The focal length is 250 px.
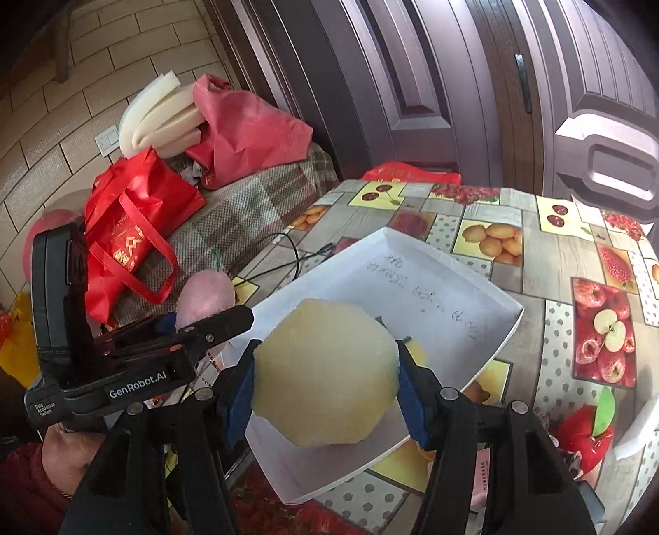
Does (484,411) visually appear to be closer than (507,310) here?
Yes

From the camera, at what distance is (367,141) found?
0.823m

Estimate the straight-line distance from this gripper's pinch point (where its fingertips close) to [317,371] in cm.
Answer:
3.4

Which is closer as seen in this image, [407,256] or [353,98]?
[407,256]

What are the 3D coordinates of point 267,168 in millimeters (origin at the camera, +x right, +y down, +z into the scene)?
(-152, -283, 596)

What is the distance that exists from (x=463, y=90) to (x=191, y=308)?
78.6 centimetres

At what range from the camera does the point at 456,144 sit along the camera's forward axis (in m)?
0.627

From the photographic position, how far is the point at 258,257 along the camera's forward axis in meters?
0.519

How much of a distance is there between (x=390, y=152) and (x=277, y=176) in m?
0.443

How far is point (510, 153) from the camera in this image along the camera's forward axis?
43.9cm

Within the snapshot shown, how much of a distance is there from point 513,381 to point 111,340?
36.7 cm

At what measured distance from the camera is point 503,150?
0.447 meters

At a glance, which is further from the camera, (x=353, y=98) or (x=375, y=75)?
(x=353, y=98)

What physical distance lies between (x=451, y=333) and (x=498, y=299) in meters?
0.069

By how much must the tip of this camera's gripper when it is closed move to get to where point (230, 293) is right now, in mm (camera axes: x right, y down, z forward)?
(-69, -26, 44)

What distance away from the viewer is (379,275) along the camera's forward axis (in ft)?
1.221

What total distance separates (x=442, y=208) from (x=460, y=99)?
1.316 feet

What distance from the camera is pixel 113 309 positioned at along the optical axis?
16.01 inches

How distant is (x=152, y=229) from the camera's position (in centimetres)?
40.5

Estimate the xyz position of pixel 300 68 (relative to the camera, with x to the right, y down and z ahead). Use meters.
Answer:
(-0.078, -0.625, 0.560)

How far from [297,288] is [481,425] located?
0.320 metres

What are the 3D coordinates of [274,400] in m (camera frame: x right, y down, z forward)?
(-0.021, 0.050, 0.095)

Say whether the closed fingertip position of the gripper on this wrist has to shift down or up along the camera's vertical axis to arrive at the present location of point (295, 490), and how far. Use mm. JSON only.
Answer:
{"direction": "down", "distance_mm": 167}

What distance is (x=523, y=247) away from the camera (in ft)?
1.028

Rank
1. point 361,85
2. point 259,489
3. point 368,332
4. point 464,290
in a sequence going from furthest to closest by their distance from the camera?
1. point 361,85
2. point 464,290
3. point 259,489
4. point 368,332

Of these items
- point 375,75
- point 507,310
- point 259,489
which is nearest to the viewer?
point 259,489

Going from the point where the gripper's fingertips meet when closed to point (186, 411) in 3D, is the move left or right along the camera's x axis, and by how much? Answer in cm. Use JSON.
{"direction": "left", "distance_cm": 4.5}
